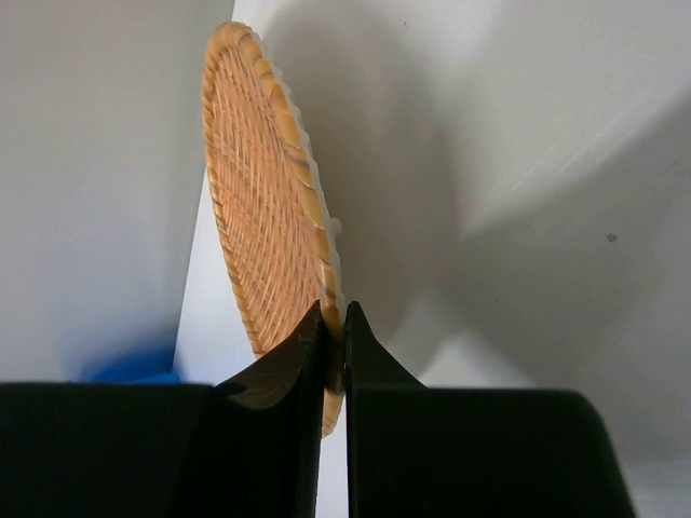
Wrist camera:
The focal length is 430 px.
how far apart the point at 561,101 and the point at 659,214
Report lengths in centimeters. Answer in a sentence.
A straight line from the point at 561,101 to the point at 659,214 would be 3.2 centimeters long.

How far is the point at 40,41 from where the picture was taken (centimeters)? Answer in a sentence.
The distance between the lens and the point at 40,41 is 22.4 centimeters.

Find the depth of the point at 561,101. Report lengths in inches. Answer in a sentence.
In this image, the depth of the point at 561,101 is roughly 3.7 inches.

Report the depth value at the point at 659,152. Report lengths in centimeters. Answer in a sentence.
The camera is separated from the point at 659,152 by 8.1 centimeters.

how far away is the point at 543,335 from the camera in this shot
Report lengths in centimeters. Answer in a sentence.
The distance between the lens and the point at 543,335 is 11.1 centimeters.

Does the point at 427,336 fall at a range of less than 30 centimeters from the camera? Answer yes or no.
Yes

